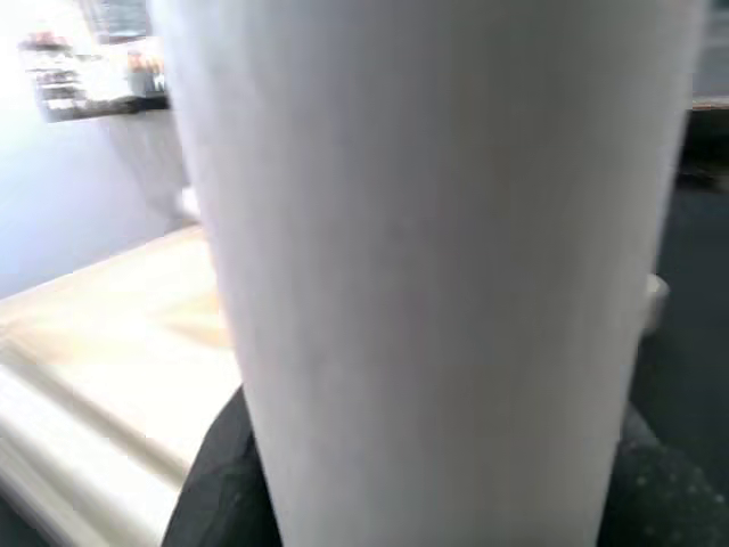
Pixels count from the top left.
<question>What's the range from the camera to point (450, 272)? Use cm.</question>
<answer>4.4 cm</answer>
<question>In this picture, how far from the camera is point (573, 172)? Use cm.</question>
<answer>4.1 cm</answer>
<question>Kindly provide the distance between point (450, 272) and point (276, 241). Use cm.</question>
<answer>1.7 cm</answer>
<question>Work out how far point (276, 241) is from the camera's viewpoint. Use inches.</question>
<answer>1.8 in</answer>
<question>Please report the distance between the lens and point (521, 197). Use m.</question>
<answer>0.041 m</answer>
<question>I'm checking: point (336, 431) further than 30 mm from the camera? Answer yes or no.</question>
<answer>yes</answer>
